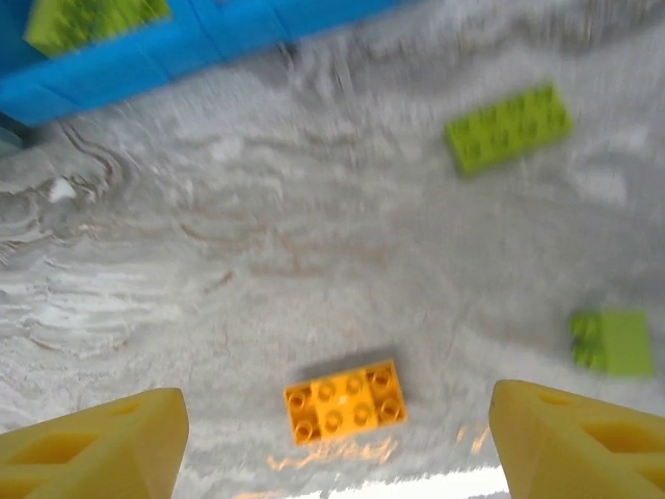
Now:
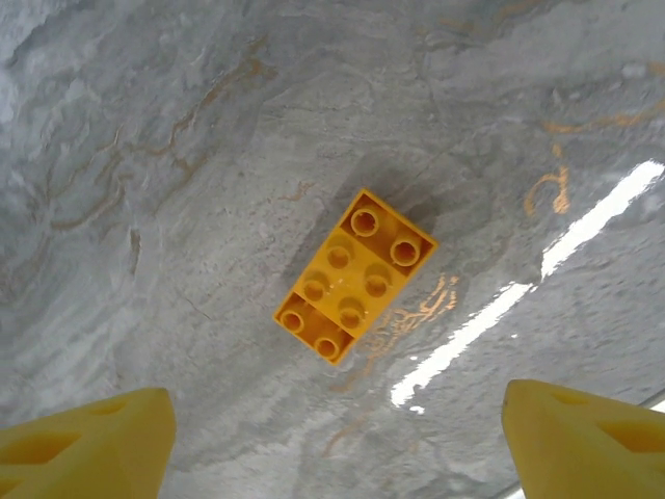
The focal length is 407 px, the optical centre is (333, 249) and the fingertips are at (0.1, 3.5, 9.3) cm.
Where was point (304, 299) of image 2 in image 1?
[313, 394]
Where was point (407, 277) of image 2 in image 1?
[378, 425]
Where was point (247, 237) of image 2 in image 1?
[298, 332]
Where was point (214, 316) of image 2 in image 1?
[234, 357]
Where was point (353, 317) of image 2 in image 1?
[332, 425]
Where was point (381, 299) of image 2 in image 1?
[355, 427]
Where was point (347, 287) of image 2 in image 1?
[342, 405]
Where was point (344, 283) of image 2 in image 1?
[342, 401]
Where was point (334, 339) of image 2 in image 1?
[310, 430]
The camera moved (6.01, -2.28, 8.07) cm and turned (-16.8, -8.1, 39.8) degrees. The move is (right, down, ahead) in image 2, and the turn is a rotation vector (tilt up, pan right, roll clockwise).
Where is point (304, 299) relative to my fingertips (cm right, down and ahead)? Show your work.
Match in image 1: (313, 394)
Lens distortion: small
With the camera's turn undone = (313, 394) rotated by (16.8, 8.1, -39.8) degrees = (421, 240)
Disparity in x = 421 - 304 = 117 px
Pixels from centre = 421 - 333 = 88 px
Depth = (focal length * move right - pixels from centre * move ahead) / disparity = (407 * 6.01 - 88 * 8.07) / 117 = (2446.07 - 710.16) / 117 = 1735.91 / 117 = 14.8 cm
Right of the camera = (x - centre x) * depth / focal length = (304 - 333) * 14.8 / 407 = -1.1 cm
Down from the camera = (y - centre y) * depth / focal length = (299 - 249) * 14.8 / 407 = 1.8 cm
From the fingertips = (right, down, depth) - fingertips = (-1.1, 1.8, 14.8) - (0.1, 3.5, 9.3) = (-1.2, -1.7, 5.5) cm
Between the fingers? no
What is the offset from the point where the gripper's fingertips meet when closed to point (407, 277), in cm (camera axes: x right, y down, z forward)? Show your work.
Match in image 1: (378, 425)
Lens distortion: small
With the camera's turn undone = (378, 425) rotated by (16.8, 8.1, -39.8) degrees = (491, 223)
Disparity in x = 491 - 407 = 84 px
Pixels from centre = 491 - 333 = 158 px
Depth = (focal length * move right - pixels from centre * move ahead) / disparity = (407 * 6.01 - 158 * 8.07) / 84 = (2446.07 - 1275.06) / 84 = 1171.01 / 84 = 13.9 cm
Right of the camera = (x - centre x) * depth / focal length = (407 - 333) * 13.9 / 407 = 2.5 cm
Down from the camera = (y - centre y) * depth / focal length = (277 - 249) * 13.9 / 407 = 1.0 cm
From the fingertips = (right, down, depth) - fingertips = (2.5, 1.0, 13.9) - (0.1, 3.5, 9.3) = (2.4, -2.5, 4.6) cm
Between the fingers? no
